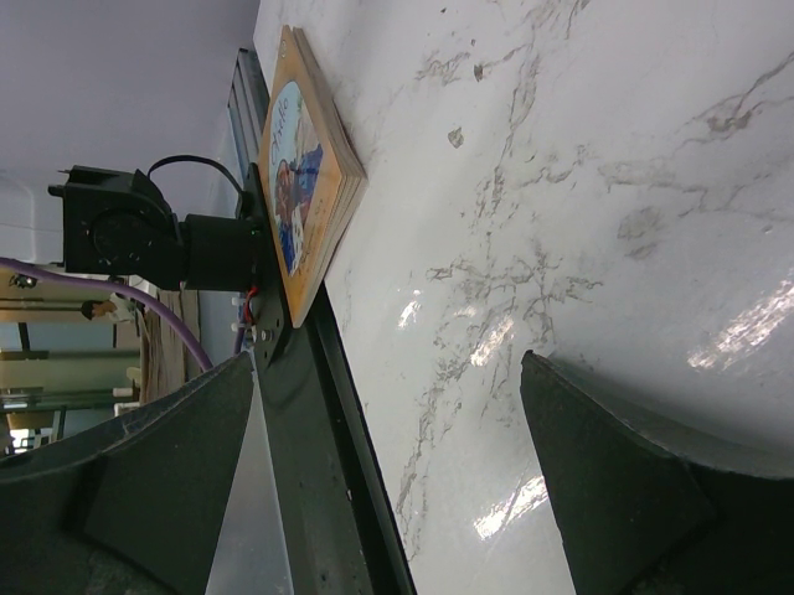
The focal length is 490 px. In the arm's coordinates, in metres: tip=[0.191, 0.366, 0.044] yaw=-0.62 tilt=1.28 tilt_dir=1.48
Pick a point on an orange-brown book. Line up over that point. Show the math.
Orange-brown book: pixel (313, 174)
Going straight down, the gripper lands at: (490, 364)
Offset right in the picture ≈ -0.151 m
Offset up in the picture ≈ 0.118 m
Picture right, in the arm's axes = (cos(yaw), sin(yaw)) = (cos(-0.62), sin(-0.62)) = (0.814, -0.581)
Picture up, in the arm's axes = (-sin(yaw), cos(yaw)) = (0.581, 0.814)
Move = offset right × picture right + offset up × picture up = -0.151 × (0.814, -0.581) + 0.118 × (0.581, 0.814) = (-0.054, 0.184) m
New position = tip + move = (0.191, 0.366) + (-0.054, 0.184) = (0.137, 0.550) m
Length of the move = √((-0.054)² + 0.184²) = 0.192 m
Already lined up (within 0.02 m)? 0.192 ≥ 0.02, so no
